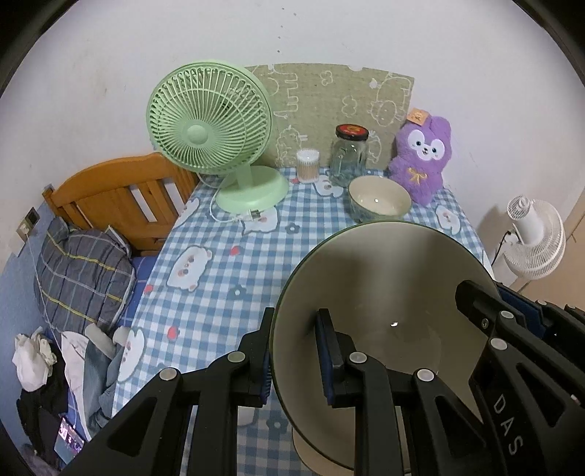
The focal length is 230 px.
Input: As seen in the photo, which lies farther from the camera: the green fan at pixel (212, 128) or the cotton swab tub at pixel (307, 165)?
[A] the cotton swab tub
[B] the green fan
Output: A
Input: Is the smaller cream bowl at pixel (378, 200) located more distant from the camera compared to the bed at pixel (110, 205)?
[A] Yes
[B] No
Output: B
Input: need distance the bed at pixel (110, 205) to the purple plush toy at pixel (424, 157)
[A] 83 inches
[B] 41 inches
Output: B
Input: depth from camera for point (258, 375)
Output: 3 inches.
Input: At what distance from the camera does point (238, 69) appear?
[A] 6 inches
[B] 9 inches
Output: B
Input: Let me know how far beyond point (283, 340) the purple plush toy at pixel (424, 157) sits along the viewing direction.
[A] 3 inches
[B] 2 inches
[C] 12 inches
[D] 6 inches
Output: C
